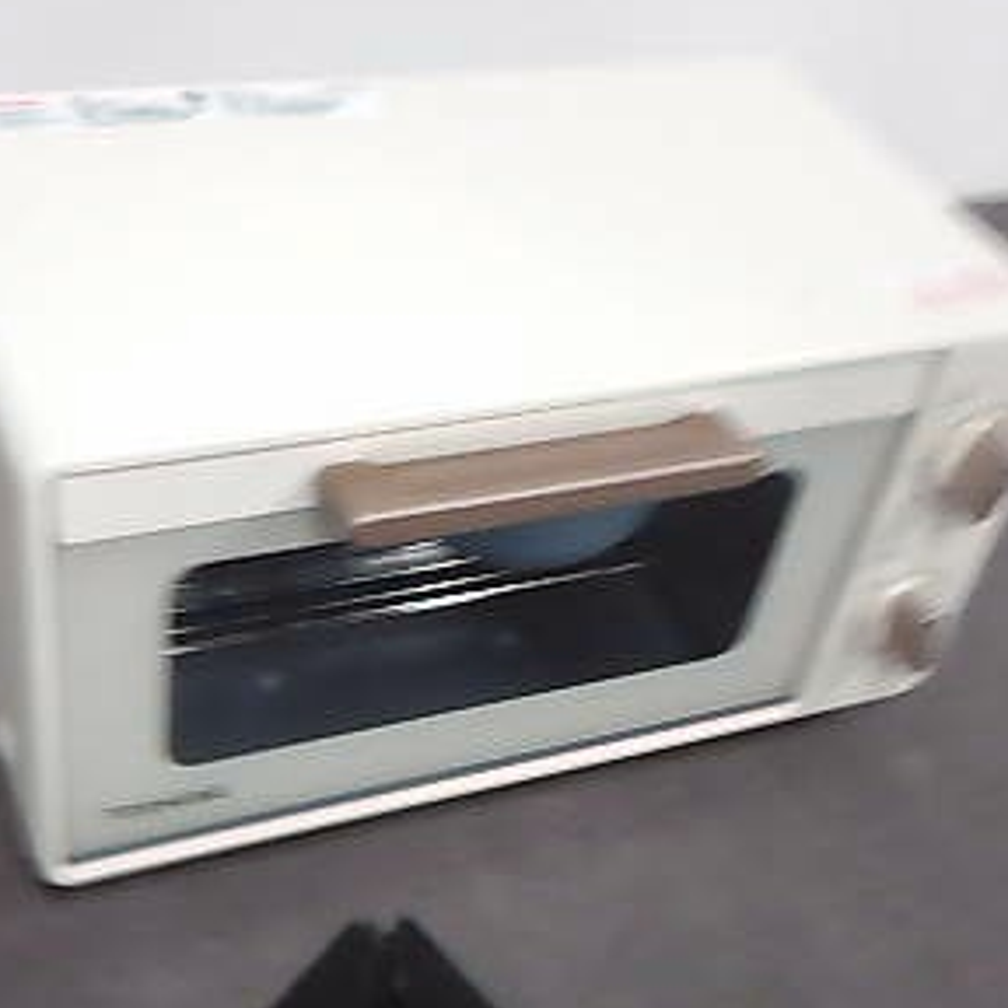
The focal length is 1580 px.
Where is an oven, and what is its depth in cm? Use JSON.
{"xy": [460, 442], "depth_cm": 44.8}
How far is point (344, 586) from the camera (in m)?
0.50
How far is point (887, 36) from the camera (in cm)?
90.1
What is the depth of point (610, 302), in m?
0.49
